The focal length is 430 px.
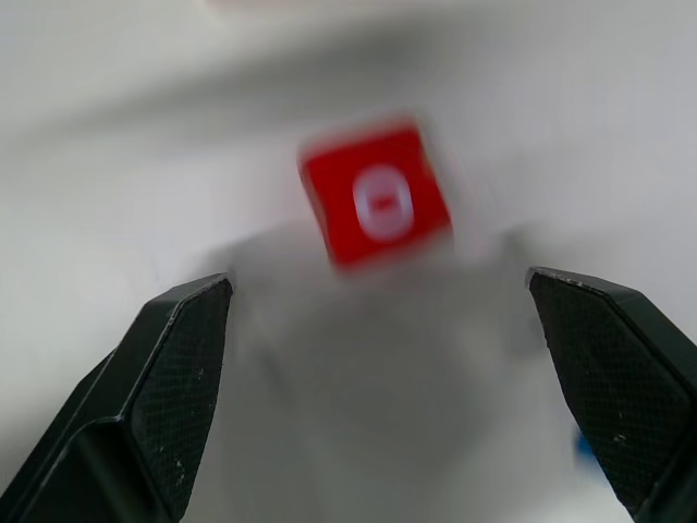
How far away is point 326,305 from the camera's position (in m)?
0.122

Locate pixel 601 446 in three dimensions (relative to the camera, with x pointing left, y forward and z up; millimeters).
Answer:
(-47, 76, -33)

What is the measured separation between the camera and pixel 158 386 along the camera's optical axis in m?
0.064

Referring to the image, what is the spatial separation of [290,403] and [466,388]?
1.98 inches

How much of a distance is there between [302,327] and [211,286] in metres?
0.036

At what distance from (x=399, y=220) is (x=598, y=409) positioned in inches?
2.38

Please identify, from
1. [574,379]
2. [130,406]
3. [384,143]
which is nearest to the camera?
[130,406]

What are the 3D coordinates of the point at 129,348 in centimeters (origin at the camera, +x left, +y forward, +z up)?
(3.3, 6.6, -1.3)

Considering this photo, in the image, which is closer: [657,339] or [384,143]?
[657,339]

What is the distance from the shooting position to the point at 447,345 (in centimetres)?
12.5

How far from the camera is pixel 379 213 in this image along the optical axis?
112mm

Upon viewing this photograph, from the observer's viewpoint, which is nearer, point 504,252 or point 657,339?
point 657,339

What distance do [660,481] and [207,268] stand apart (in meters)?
0.106

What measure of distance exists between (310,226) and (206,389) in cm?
5.7

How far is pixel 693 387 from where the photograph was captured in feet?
0.190

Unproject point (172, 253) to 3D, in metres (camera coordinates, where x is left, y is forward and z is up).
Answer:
(0.047, 0.119, 0.002)

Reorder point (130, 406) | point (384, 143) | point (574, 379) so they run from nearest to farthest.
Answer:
1. point (130, 406)
2. point (574, 379)
3. point (384, 143)

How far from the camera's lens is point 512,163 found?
5.37 inches

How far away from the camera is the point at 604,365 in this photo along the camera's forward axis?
0.075 m

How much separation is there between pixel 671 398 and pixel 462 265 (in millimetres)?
72

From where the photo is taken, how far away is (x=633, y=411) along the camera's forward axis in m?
0.068

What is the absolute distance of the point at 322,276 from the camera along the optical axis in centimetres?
12.3

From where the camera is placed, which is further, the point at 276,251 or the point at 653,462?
the point at 276,251
